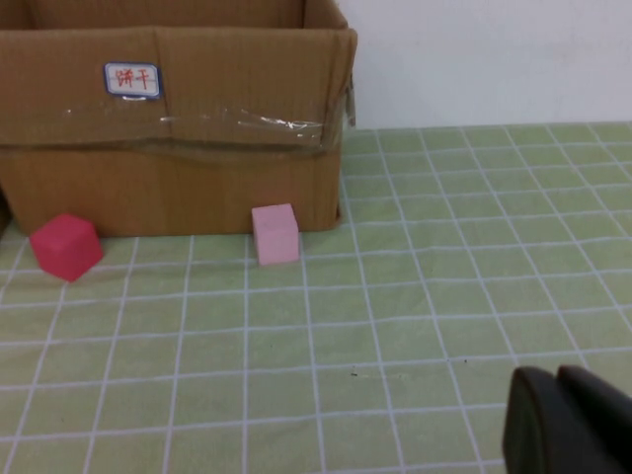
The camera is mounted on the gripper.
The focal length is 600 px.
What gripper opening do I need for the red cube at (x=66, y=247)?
0.057 meters.

